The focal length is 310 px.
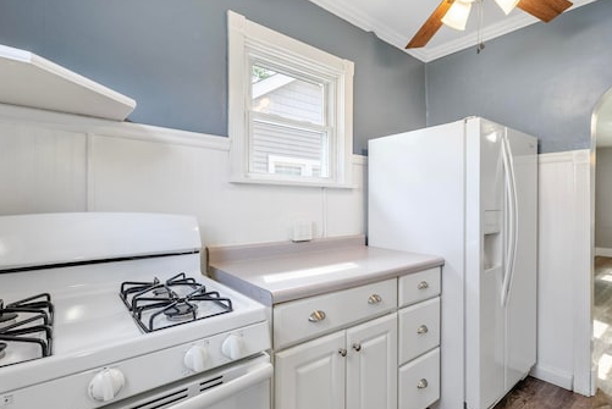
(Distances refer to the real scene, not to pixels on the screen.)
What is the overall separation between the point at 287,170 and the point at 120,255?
1.04m

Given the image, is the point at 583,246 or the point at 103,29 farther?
the point at 583,246

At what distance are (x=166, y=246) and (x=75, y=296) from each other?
34cm

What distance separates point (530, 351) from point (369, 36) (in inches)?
98.1

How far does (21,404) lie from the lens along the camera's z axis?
63cm

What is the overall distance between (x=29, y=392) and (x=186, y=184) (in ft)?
3.38

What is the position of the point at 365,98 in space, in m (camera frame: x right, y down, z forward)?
(0.46, -0.80, 2.30)

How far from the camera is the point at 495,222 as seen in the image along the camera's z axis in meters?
1.66

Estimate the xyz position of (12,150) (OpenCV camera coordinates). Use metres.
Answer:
(-1.06, -0.20, 1.22)

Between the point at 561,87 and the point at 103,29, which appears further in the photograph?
the point at 561,87

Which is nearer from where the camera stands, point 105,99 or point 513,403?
point 105,99

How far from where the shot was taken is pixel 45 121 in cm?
126

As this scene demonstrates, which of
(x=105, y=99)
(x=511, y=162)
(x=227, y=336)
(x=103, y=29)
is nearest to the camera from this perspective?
(x=227, y=336)

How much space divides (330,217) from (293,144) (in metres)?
0.54

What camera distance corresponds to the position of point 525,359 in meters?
1.93

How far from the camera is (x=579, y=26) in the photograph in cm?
187

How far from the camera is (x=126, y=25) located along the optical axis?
4.64 feet

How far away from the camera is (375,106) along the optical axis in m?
2.36

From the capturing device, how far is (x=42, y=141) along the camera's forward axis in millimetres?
1263

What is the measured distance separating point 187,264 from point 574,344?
2.39 m

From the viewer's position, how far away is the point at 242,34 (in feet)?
5.55

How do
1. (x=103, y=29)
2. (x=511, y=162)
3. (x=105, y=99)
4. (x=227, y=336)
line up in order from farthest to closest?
(x=511, y=162), (x=103, y=29), (x=105, y=99), (x=227, y=336)

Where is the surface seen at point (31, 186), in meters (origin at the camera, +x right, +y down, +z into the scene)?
(-1.02, -0.07, 1.25)
